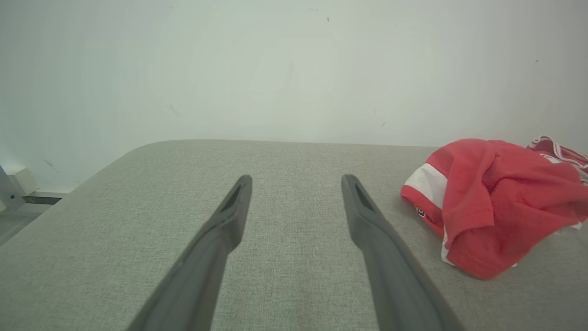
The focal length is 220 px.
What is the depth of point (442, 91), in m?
0.583
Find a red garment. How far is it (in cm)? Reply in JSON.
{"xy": [494, 198], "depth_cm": 19.1}
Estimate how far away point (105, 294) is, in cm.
18.7
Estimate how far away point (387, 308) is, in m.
0.064
